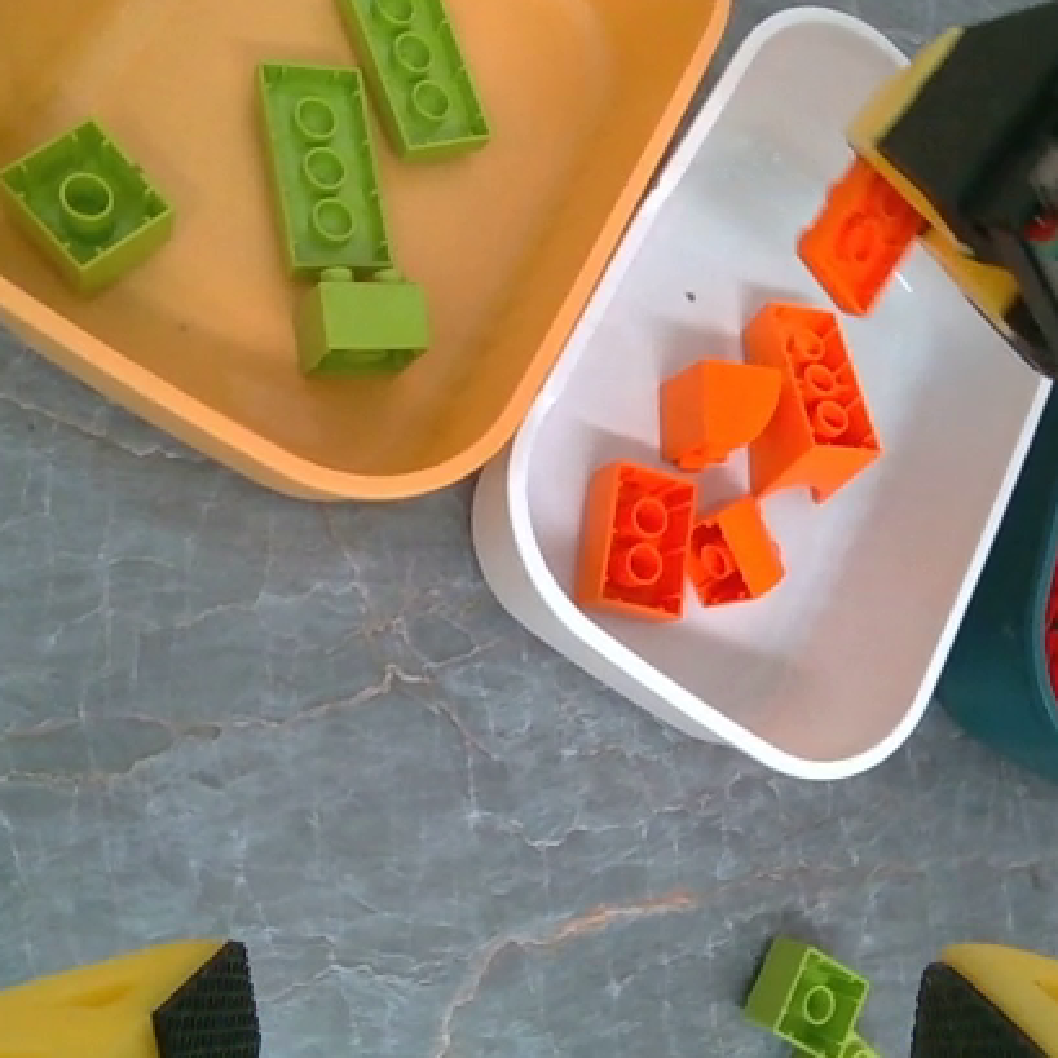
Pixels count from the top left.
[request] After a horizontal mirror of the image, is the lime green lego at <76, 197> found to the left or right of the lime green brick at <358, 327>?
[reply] right
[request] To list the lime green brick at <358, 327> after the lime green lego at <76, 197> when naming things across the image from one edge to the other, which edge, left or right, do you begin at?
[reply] left
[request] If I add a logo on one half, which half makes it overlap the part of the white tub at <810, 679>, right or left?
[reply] right
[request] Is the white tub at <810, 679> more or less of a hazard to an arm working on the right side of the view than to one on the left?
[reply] more
